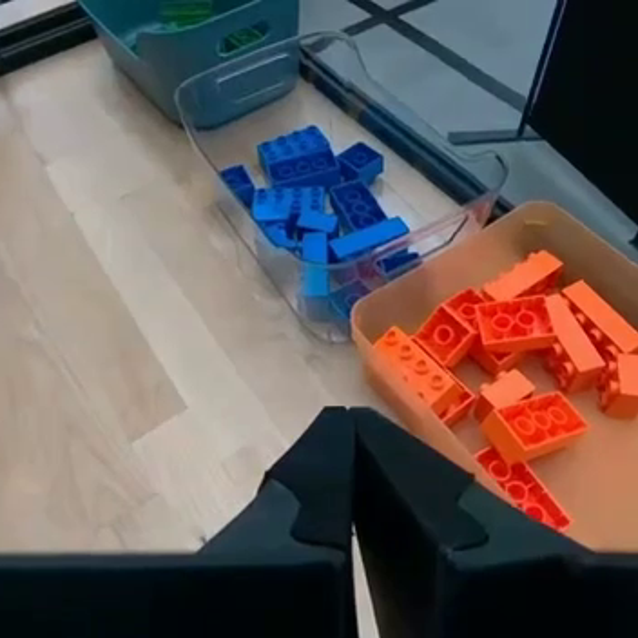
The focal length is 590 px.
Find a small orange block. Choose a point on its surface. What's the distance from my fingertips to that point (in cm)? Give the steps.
Where the fingertips would meet: pixel (353, 430), depth ≈ 10.9 cm
Small orange block: pixel (626, 381), depth ≈ 38.4 cm
Forward = object depth − fingertip depth = 38.4 − 10.9 = 27.5 cm
Right of the fingertips ≈ 20.6 cm
Down from the fingertips ≈ 1.5 cm
Distance = √(forward² + right² + down²) = √(27.5² + 20.6² + 1.5²) = 34.4 cm
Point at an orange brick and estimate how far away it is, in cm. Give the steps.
Position in the image: (609, 328)
Opposite edges: (564, 288), (631, 352)
Apparent size = √((631 − 564)² + (352 − 288)²) = 93 px
Real size ≈ 6.3 cm
Distance from the camera = focal length × real size / apparent size = 590 × 6.3 / 93 = 40.0 cm
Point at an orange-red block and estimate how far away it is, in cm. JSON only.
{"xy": [524, 490], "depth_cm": 35.9}
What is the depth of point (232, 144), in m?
0.607
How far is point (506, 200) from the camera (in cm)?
49.6
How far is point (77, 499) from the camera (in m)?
0.405
